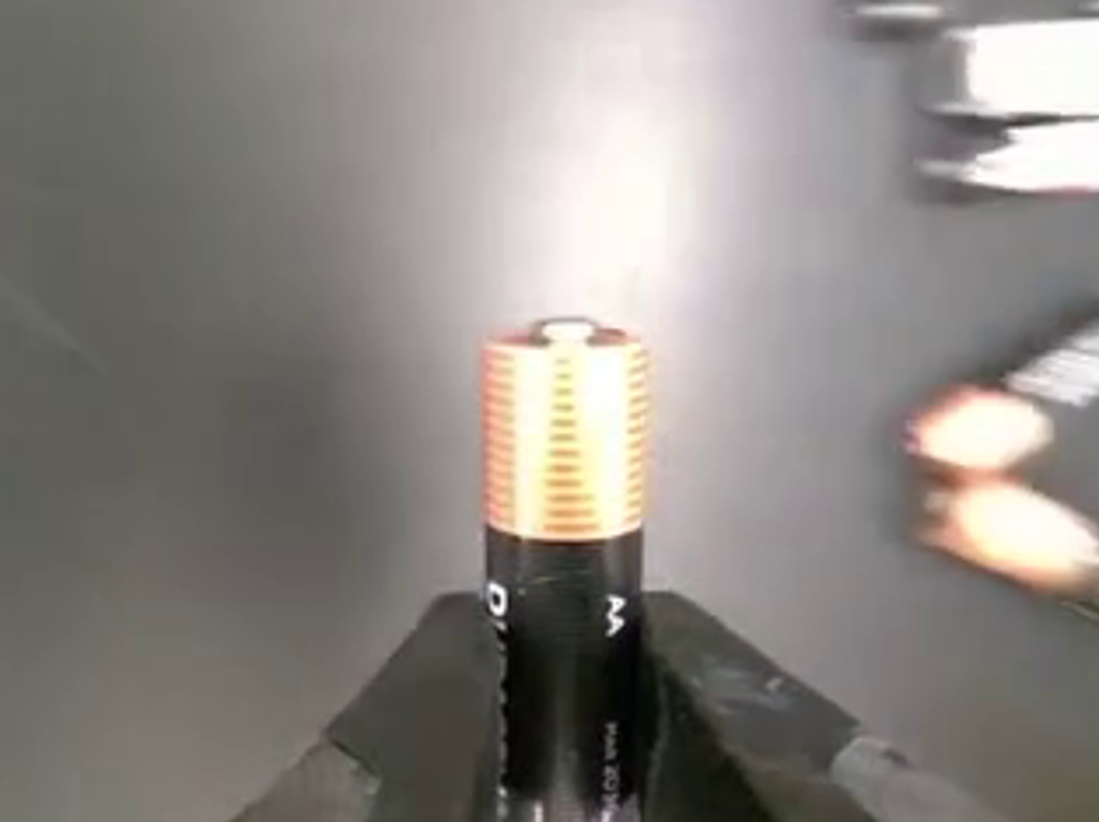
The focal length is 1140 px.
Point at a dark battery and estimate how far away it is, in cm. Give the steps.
Pixel: (568, 365)
Edges: (484, 597), (638, 595)
Span in the image = √((638 − 484)² + (597 − 595)²) = 154 px
Real span ≈ 1.3 cm
Distance = focal length × real span / span in the image = 1140 × 1.3 / 154 = 9.6 cm
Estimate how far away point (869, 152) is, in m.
0.185
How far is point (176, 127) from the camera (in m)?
0.171
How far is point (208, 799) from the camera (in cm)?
18.5
